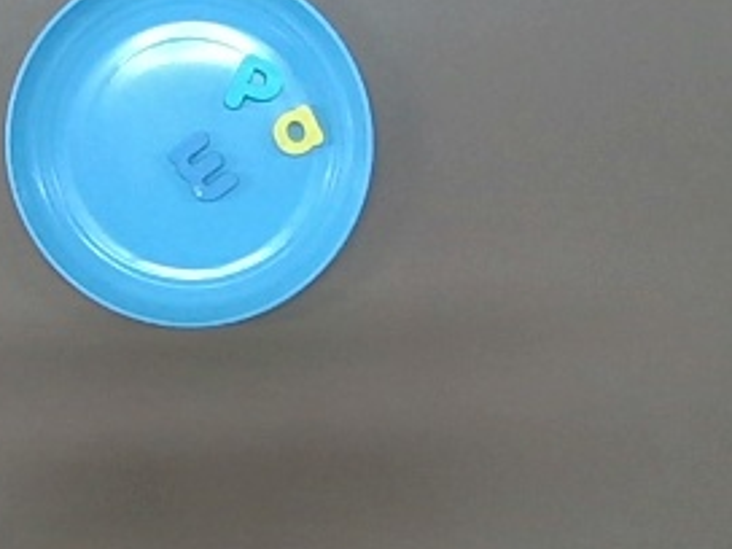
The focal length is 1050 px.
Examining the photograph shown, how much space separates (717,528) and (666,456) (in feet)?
0.189

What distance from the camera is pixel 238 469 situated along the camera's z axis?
0.615m

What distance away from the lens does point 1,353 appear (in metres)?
0.584

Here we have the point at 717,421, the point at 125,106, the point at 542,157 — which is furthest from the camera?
the point at 717,421

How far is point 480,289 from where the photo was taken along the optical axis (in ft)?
2.012

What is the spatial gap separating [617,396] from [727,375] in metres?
0.066

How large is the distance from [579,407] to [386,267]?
0.470ft

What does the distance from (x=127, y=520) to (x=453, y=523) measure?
0.195m

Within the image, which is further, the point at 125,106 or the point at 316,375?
the point at 316,375

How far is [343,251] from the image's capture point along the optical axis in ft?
1.965

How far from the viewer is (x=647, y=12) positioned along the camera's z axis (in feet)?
1.956

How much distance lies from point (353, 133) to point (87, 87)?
0.147 meters

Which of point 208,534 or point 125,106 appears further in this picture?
point 208,534

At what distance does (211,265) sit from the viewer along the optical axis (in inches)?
22.90

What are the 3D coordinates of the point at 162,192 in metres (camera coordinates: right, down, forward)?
(-0.113, -0.046, 0.572)

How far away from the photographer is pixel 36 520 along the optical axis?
605 millimetres

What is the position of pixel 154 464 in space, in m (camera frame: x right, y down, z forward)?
(-0.125, 0.112, 0.608)

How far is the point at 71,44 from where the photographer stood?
544 mm

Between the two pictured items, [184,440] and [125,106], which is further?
[184,440]

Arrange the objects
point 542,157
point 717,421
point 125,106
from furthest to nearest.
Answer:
point 717,421
point 542,157
point 125,106

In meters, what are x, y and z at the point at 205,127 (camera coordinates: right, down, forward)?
(-0.089, -0.081, 0.568)

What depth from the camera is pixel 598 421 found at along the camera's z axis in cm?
63.8

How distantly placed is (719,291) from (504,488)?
6.64 inches
